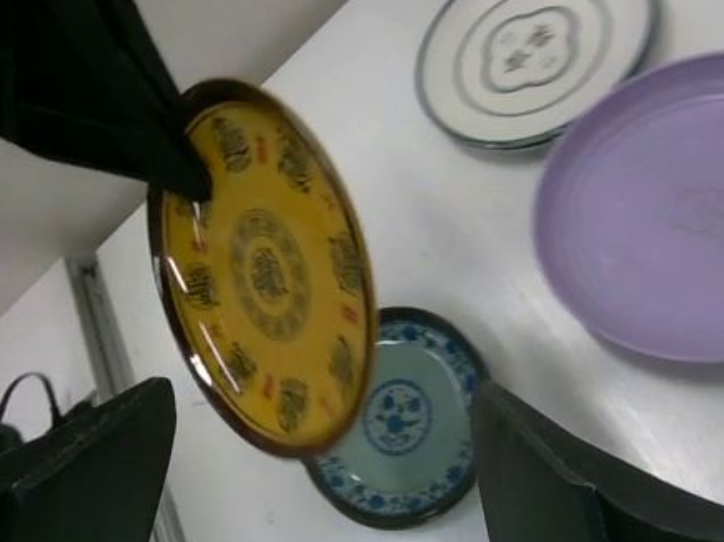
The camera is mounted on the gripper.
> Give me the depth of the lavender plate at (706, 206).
39.9 cm
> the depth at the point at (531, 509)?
9.9 cm
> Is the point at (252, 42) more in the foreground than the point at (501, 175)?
no
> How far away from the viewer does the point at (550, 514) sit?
9.0 cm
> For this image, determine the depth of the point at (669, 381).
38.1 cm
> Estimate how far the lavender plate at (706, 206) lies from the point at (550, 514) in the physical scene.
36.5 cm
